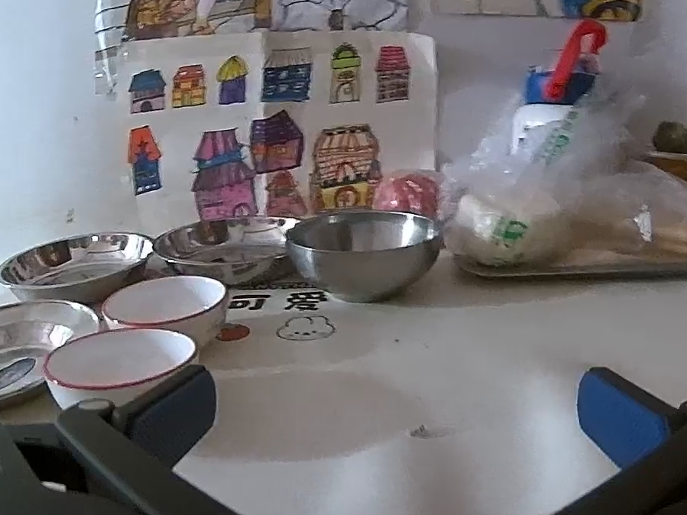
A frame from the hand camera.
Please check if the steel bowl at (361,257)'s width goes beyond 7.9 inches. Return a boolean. False
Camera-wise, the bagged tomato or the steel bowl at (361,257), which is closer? steel bowl
